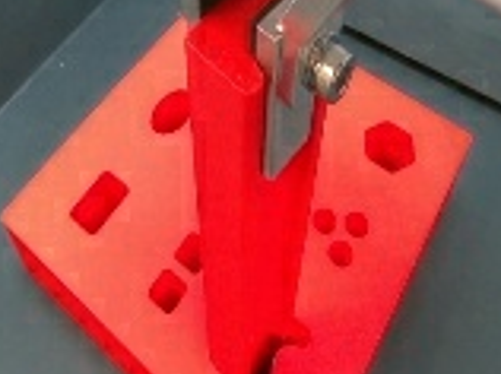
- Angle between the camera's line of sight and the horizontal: 50 deg
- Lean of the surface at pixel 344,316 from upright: 90 deg
